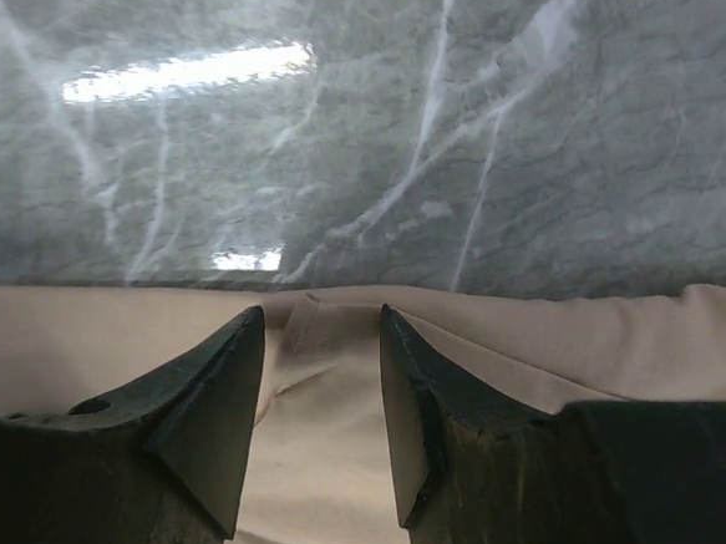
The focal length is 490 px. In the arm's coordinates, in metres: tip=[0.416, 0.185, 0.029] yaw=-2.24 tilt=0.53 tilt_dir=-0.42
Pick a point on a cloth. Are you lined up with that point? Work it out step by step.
Cloth: at (30, 350)
Going straight down, the gripper lands at: (323, 313)
Gap right in the image ≈ -0.108 m
Gap up in the image ≈ -0.023 m
Image right, in the arm's axes = (cos(yaw), sin(yaw)) = (cos(-2.24), sin(-2.24)) = (-0.620, -0.784)
Image up, in the arm's axes = (-sin(yaw), cos(yaw)) = (0.784, -0.620)
Move = gap right · image right + gap up · image up = -0.108 · (-0.620, -0.784) + (-0.023) · (0.784, -0.620) = (0.049, 0.099) m
Target = tip + move = (0.416, 0.185) + (0.049, 0.099) = (0.465, 0.284) m
Length of the move = √(0.049² + 0.099²) = 0.110 m
Lined up (within 0.02 m)? 0.110 ≥ 0.02, so no
